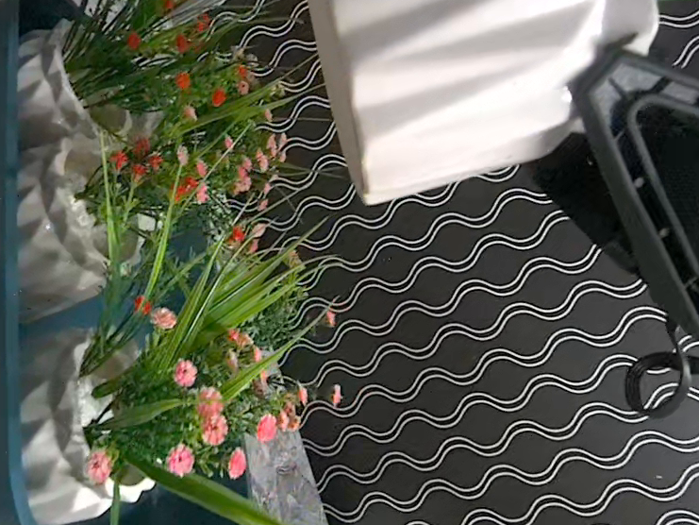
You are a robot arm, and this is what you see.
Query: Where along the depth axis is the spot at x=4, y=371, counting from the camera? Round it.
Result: 26 centimeters
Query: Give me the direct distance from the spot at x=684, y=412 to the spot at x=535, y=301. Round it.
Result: 18 centimeters
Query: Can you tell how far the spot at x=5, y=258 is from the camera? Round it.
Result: 27 centimeters
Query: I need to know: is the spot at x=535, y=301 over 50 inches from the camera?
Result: No
